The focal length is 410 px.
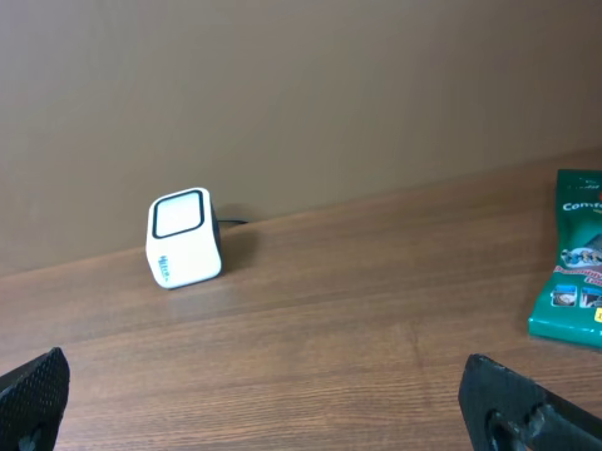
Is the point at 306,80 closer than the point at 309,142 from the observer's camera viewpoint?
Yes

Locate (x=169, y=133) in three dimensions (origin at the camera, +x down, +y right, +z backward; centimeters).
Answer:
(-13.5, -19.2, -58.0)

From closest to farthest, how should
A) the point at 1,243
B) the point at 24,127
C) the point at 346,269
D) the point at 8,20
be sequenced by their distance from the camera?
1. the point at 346,269
2. the point at 8,20
3. the point at 24,127
4. the point at 1,243

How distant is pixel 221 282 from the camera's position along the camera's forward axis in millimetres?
501

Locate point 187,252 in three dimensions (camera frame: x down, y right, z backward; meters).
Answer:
(0.034, -0.142, -0.496)

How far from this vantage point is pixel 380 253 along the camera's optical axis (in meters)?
0.483

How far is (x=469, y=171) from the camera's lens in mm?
618

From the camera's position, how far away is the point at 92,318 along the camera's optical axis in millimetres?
491

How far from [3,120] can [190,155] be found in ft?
0.927

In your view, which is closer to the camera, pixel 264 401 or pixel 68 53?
pixel 264 401

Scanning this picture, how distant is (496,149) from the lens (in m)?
0.604

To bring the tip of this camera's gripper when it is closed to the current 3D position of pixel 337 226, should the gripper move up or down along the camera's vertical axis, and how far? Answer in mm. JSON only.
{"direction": "up", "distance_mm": 34}

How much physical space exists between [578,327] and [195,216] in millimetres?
410

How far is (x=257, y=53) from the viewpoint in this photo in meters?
0.535

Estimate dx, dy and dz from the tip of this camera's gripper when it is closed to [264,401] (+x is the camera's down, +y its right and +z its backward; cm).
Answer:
(10.7, -2.1, -23.1)

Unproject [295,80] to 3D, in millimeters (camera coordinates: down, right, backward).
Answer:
(-197, -9, -552)

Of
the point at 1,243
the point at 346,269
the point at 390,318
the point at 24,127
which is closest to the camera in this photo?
the point at 390,318

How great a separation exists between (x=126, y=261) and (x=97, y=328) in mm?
170

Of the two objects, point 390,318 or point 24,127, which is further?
point 24,127

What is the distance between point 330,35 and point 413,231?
0.271 meters

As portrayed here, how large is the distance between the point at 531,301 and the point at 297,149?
1.159 feet

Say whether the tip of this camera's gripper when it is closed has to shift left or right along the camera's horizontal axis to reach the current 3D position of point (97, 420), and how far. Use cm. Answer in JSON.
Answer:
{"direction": "left", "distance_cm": 17.1}

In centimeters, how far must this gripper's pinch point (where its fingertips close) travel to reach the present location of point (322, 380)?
25.8

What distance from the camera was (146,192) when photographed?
621 mm

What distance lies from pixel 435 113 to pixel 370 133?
91 mm

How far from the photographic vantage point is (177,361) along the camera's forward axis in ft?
1.278

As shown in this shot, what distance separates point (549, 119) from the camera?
1.927ft
